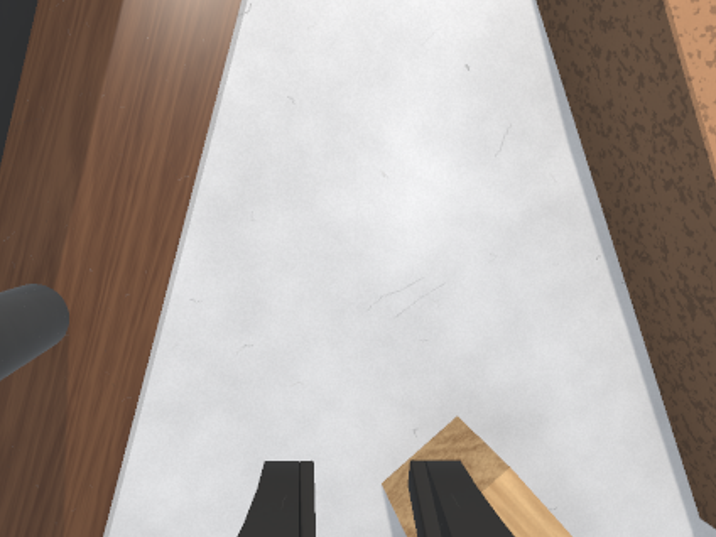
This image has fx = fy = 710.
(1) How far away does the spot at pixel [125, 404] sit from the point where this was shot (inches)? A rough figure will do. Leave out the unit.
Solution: 37
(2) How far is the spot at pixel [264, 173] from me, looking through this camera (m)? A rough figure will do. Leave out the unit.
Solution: 0.24
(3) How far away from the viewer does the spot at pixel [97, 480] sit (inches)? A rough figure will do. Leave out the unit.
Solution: 37
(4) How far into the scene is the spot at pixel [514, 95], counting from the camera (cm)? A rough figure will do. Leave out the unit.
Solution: 25
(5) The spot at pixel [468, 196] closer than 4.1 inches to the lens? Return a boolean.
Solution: False
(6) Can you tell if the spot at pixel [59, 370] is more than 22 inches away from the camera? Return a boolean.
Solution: True
